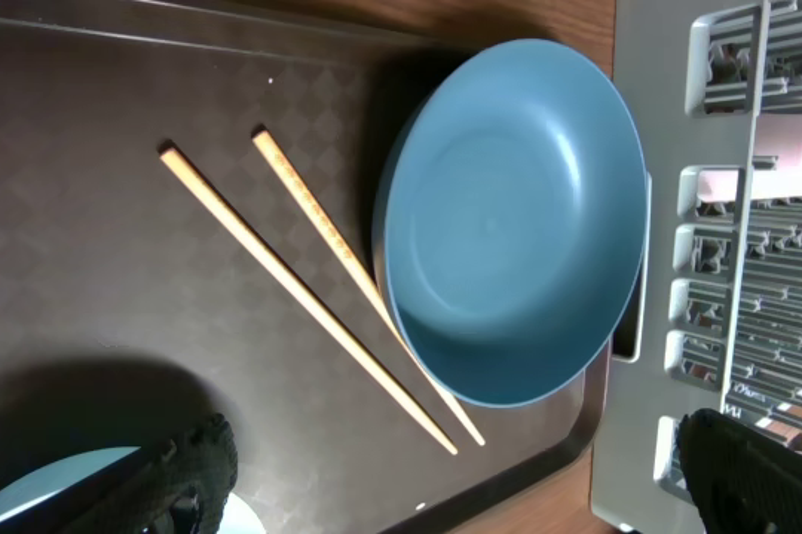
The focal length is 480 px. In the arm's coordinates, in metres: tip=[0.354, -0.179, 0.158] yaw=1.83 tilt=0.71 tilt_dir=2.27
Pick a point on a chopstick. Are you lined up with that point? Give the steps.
Chopstick: at (187, 175)
Going straight down, the gripper lands at: (235, 289)
Error right in the picture ≈ -0.015 m
Error up in the picture ≈ 0.052 m
Picture right, in the arm's axes = (cos(yaw), sin(yaw)) = (cos(1.83), sin(1.83)) = (-0.256, 0.967)
Picture up, in the arm's axes = (-sin(yaw), cos(yaw)) = (-0.967, -0.256)
Move = error right × picture right + error up × picture up = -0.015 × (-0.256, 0.967) + 0.052 × (-0.967, -0.256) = (-0.046, -0.028) m
Target = tip + move = (0.354, -0.179) + (-0.046, -0.028) = (0.308, -0.207) m
Distance to move = √((-0.046)² + (-0.028)²) = 0.054 m
Lined up (within 0.02 m)? 0.054 ≥ 0.02, so no
